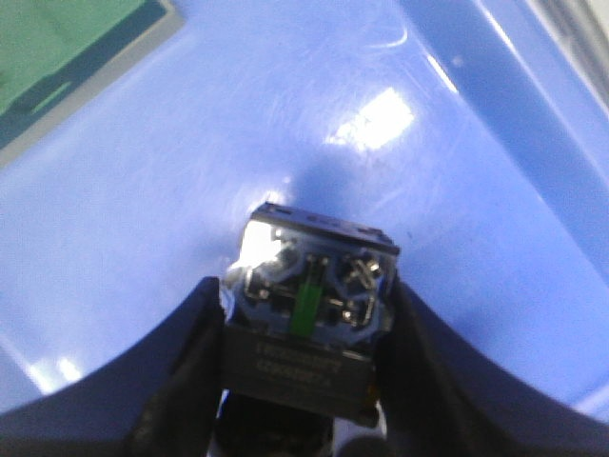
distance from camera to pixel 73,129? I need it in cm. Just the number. 18.3
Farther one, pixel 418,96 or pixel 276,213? pixel 418,96
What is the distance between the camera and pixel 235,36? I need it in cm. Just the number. 17.8
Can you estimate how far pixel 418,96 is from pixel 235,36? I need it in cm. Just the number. 7.2
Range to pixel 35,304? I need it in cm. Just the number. 19.0
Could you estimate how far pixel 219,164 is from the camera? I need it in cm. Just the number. 18.3
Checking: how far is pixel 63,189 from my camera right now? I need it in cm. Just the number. 18.5
